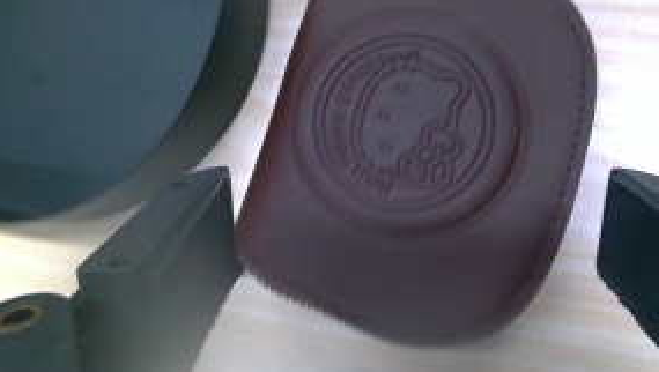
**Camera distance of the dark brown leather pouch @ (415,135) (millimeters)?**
Approx. 130 millimeters.

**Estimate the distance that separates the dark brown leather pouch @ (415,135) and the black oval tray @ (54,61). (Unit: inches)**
Approx. 5.4 inches.

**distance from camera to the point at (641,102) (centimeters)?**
Approx. 14.1 centimeters.

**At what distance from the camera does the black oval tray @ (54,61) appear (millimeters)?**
Approx. 188 millimeters.

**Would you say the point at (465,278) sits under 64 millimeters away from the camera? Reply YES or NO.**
NO.

